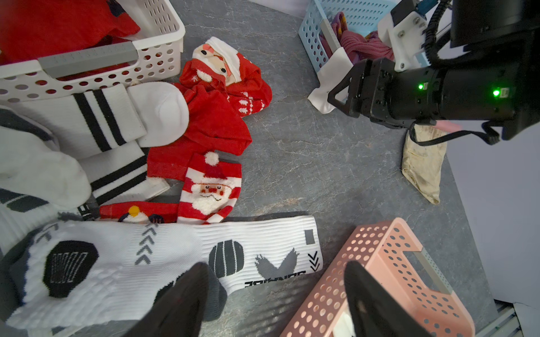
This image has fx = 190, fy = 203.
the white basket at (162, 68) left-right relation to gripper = left
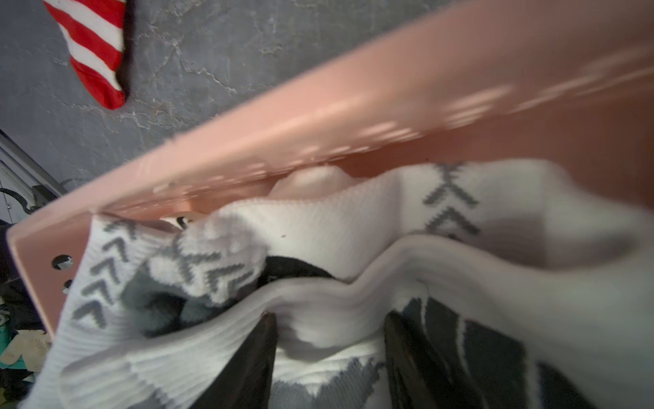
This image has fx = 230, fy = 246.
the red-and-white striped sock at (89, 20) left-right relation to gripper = left
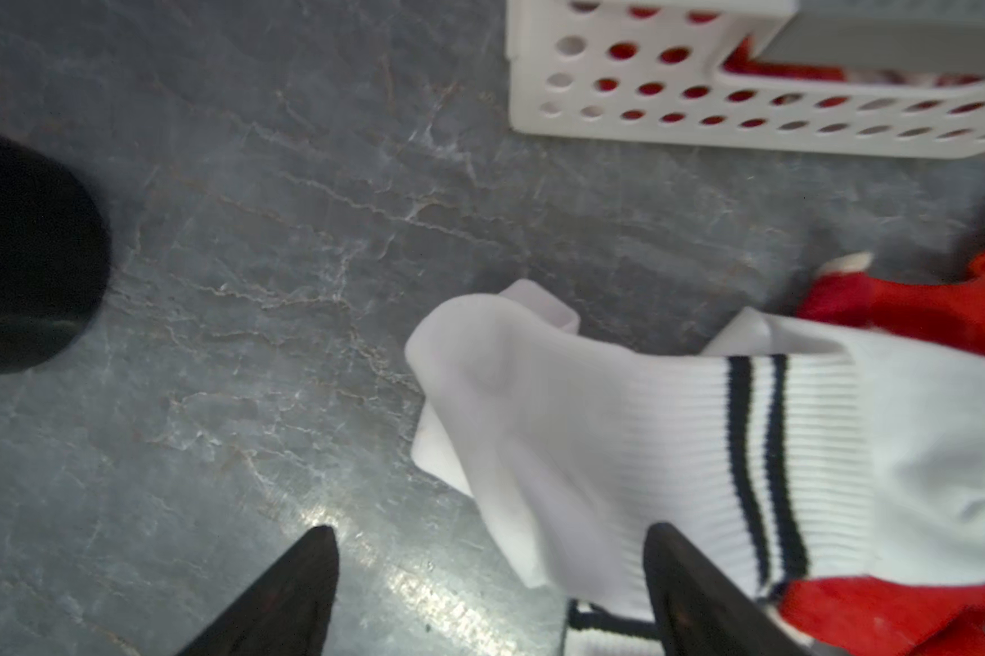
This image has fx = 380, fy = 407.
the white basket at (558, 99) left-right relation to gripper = right
